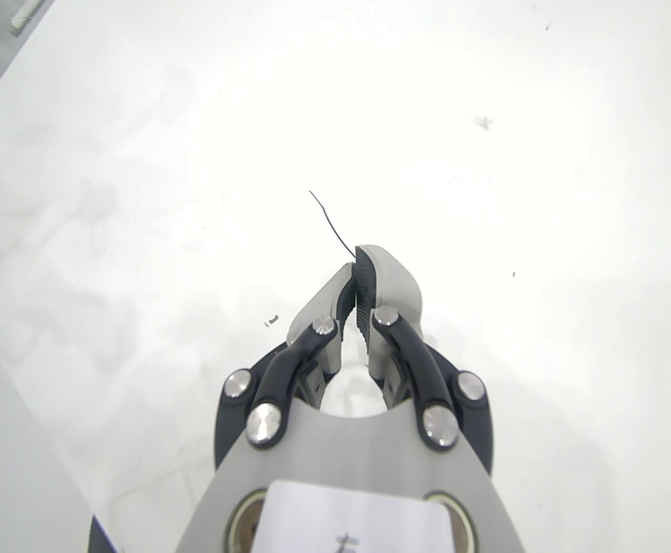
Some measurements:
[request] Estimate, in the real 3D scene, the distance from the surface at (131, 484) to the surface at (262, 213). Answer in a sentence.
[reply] From the surface at (131, 484) to the surface at (262, 213) it is 24 cm.
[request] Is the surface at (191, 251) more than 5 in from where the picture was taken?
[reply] yes
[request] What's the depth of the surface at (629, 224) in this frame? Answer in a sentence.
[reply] The surface at (629, 224) lies at roughly 14 cm from the camera.
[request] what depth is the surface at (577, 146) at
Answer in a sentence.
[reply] From the viewpoint of this photo, the surface at (577, 146) is 15 cm away.
